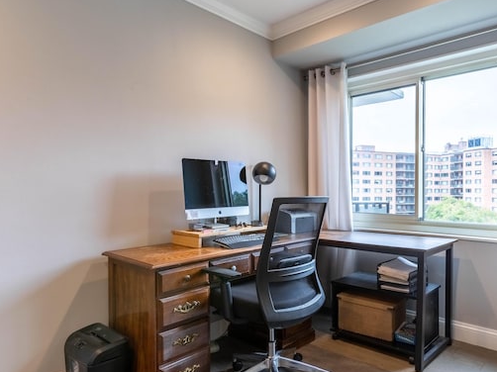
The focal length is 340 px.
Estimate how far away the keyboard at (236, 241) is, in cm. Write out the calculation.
Endpoints: (214, 242), (264, 236)
Physical span: about 32.8 cm
Apparent span = sqrt((264 - 214)^2 + (242 - 236)^2) = 50 px
Distance from the camera = focal length * physical span / apparent span = 340 * 32.8 / 50 = 223.0 cm
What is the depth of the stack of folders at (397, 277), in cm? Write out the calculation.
Endpoints: (376, 273), (417, 273)
Physical span: about 28.6 cm
Apparent span = 417 - 376 = 41 px
Distance from the camera = focal length * physical span / apparent span = 340 * 28.6 / 41 = 237.2 cm
